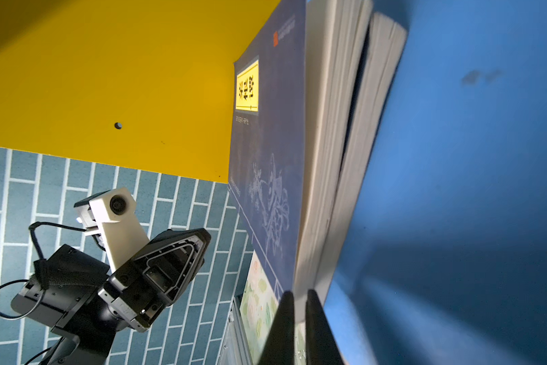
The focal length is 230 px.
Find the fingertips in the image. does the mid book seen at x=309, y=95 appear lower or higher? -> higher
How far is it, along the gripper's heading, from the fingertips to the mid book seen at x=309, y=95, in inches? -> 1.4 inches
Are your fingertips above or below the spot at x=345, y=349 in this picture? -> above
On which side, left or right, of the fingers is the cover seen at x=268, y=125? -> left
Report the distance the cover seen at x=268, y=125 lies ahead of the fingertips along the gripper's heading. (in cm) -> 6.6 centimetres
